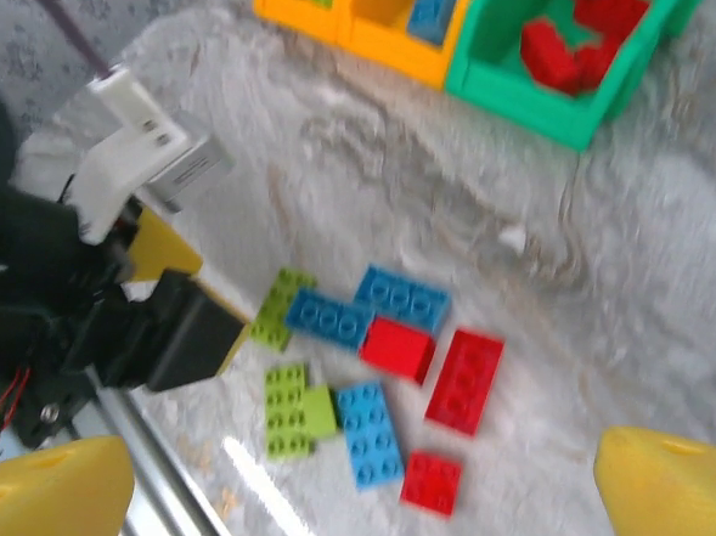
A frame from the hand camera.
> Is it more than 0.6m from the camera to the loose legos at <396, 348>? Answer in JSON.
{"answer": false}
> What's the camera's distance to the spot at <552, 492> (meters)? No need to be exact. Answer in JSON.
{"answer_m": 0.28}
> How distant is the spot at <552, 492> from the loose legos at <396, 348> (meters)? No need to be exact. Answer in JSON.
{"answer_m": 0.13}
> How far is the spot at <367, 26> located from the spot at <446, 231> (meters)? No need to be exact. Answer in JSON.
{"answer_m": 0.20}
